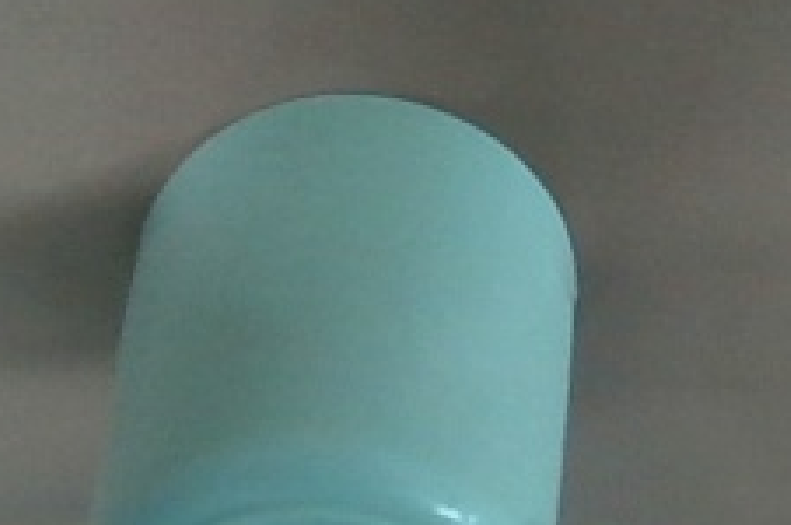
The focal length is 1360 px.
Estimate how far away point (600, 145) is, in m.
0.224
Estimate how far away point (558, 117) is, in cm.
22.2
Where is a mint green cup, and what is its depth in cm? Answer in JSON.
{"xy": [334, 460], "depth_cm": 15.3}
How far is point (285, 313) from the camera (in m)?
0.176
